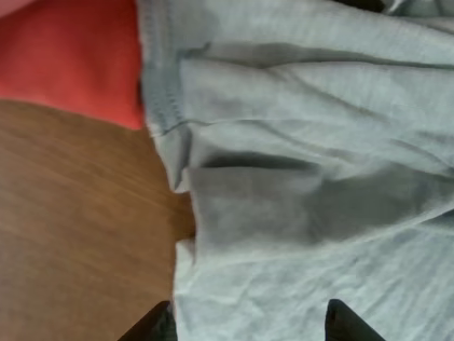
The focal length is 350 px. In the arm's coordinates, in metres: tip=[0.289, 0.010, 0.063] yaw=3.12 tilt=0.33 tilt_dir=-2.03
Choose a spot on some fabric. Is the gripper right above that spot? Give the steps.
Fabric: pixel (375, 138)
Where the gripper would land: (230, 249)
Gap right in the picture ≈ 0.069 m
Gap up in the picture ≈ 0.049 m
Picture right, in the arm's axes = (cos(yaw), sin(yaw)) = (cos(3.12), sin(3.12)) = (-1.000, 0.022)
Picture up, in the arm's axes = (-sin(yaw), cos(yaw)) = (-0.022, -1.000)
Move = gap right * picture right + gap up * picture up = 0.069 * (-1.000, 0.022) + 0.049 * (-0.022, -1.000) = (-0.070, -0.047) m
Goal = tip + move = (0.289, 0.010) + (-0.070, -0.047) = (0.219, -0.037) m
Length of the move = sqrt((-0.070)^2 + (-0.047)^2) = 0.084 m
Lined up (within 0.02 m)? 0.084 >= 0.02, so no
